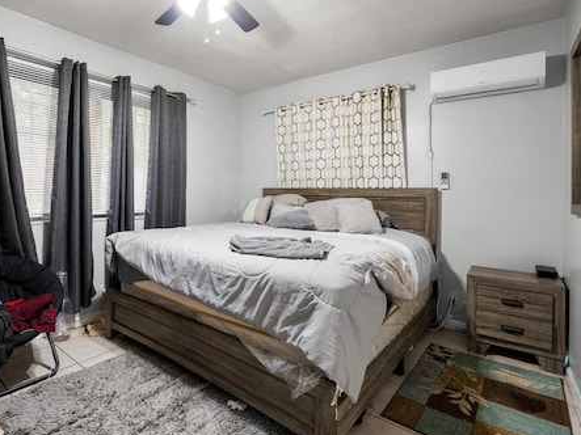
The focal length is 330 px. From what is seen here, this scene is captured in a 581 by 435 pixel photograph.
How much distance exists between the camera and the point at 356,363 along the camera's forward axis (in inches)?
57.5

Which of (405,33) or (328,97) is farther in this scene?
(328,97)

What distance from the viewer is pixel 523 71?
2.63m

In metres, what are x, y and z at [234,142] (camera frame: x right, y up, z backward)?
(-0.76, 0.99, -4.22)

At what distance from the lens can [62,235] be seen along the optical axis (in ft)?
7.92

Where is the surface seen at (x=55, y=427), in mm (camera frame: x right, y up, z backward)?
(-1122, -996, -1509)

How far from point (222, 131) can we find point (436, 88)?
2.34m

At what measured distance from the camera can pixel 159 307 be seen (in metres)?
2.11

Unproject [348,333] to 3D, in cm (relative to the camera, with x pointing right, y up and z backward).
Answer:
(21, -46, -141)

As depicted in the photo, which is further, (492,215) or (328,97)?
(328,97)

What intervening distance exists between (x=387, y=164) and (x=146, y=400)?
275 cm

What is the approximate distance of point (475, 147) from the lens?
301 centimetres

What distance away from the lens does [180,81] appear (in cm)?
343

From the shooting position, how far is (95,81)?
2660 millimetres

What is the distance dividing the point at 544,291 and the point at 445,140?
136cm

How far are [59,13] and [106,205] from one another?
1.56 m

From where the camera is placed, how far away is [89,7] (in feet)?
6.91

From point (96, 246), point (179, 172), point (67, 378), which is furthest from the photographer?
point (179, 172)

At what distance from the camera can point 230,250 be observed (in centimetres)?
194

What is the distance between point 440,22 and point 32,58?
3146 millimetres

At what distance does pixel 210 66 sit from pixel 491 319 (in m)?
3.24

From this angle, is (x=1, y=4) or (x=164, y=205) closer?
(x=1, y=4)

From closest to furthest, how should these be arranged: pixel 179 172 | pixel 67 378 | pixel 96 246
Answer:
pixel 67 378, pixel 96 246, pixel 179 172
